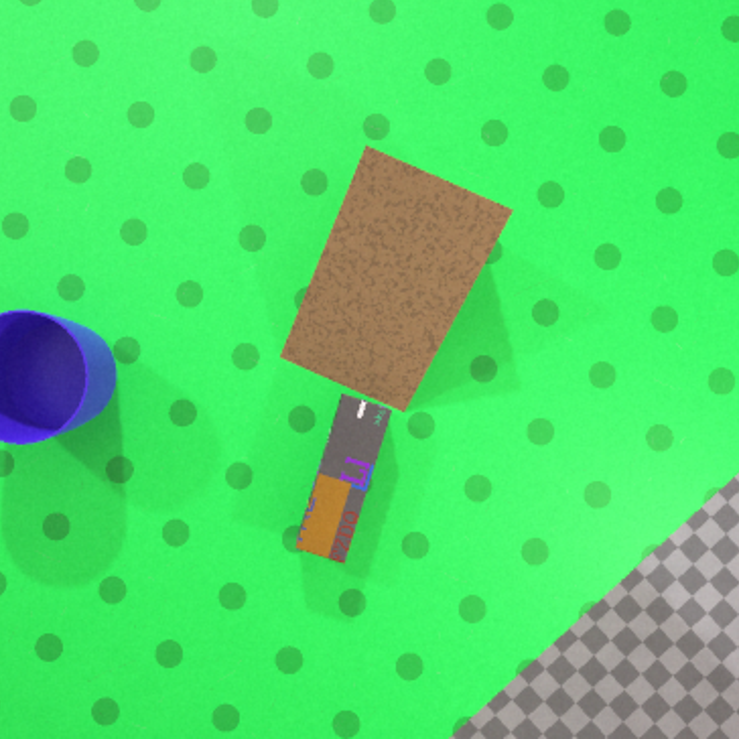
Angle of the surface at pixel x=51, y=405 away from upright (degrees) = 90
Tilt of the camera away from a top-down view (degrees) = 5
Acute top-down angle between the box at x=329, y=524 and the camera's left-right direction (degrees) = 73
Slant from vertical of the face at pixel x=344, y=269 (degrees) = 64
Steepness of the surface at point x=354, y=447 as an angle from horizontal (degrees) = 0
